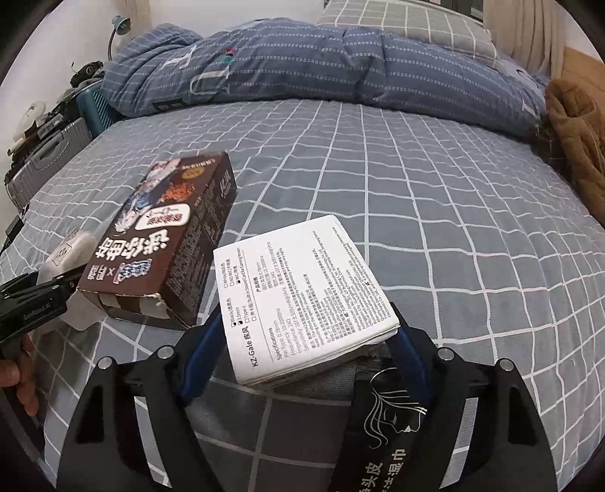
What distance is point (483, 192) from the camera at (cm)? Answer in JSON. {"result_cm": 23.6}
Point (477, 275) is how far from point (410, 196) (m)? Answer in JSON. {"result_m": 0.108}
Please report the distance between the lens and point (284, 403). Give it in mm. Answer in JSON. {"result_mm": 104}
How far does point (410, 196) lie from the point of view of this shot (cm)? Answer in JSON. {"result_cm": 22.1}
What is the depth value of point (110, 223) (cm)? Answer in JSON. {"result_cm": 13.5}
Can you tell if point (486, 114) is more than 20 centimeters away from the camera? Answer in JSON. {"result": true}
